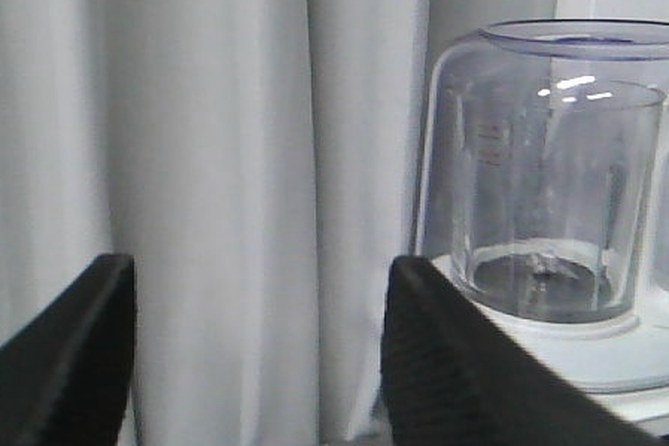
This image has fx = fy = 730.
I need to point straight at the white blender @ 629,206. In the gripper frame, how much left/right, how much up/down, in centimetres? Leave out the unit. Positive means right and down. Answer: +24.9, +15.9
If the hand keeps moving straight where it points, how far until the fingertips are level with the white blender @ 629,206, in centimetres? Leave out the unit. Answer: 33.8
